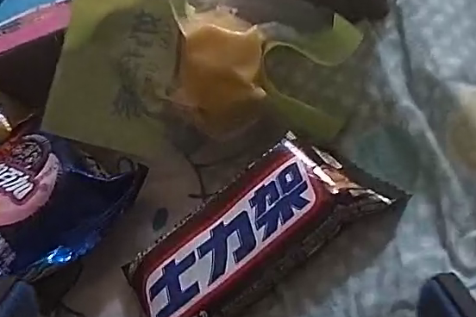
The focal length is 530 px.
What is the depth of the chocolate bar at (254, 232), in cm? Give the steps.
True size ≈ 2.8 cm
Endpoints: (221, 190), (287, 273)
Size in the image = √((287 - 221)² + (273 - 190)²) = 106 px
Distance = focal length · true size / size in the image = 530 · 2.8 / 106 = 14.0 cm
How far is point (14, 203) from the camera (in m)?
0.149
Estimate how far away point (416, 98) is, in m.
0.146
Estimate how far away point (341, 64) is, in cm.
15.7
